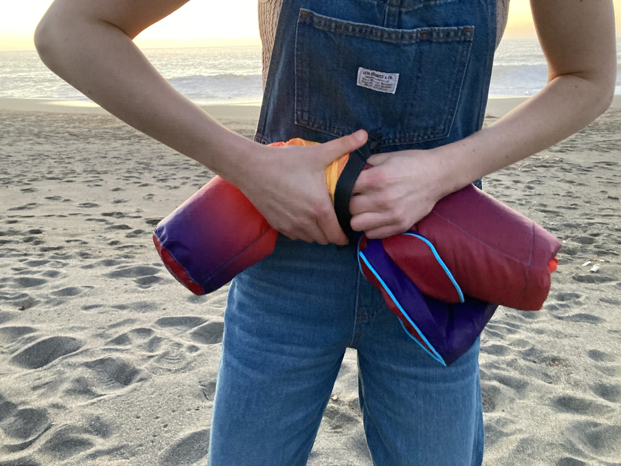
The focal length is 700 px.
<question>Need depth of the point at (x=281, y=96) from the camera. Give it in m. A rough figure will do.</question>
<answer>Maybe 0.80 meters.</answer>
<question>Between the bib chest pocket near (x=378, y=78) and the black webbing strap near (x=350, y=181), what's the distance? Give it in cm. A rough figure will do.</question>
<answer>Approximately 12 centimeters.</answer>
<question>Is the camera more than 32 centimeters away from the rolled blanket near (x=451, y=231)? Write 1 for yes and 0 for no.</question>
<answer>1</answer>
